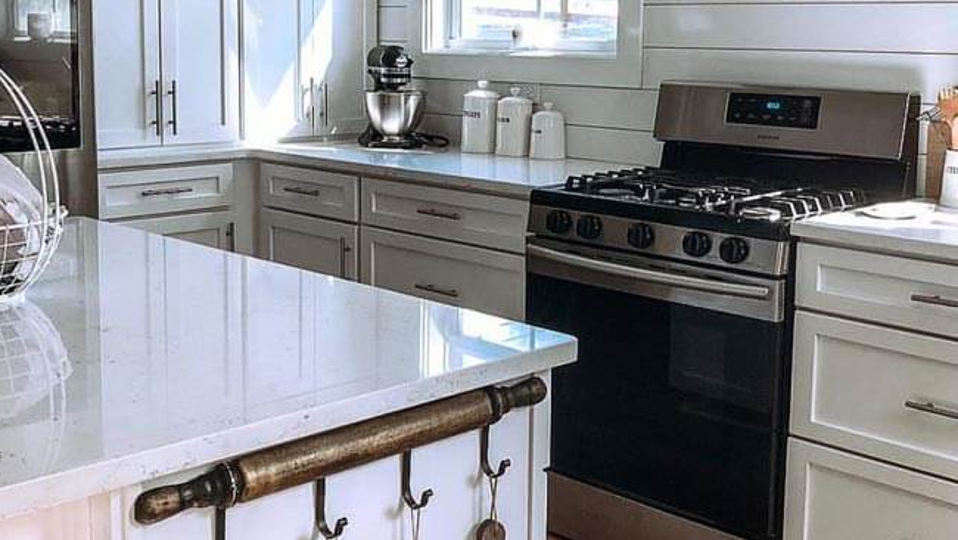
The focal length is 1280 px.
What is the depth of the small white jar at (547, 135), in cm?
411.7
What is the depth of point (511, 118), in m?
4.21
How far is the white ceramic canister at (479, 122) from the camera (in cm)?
428.5
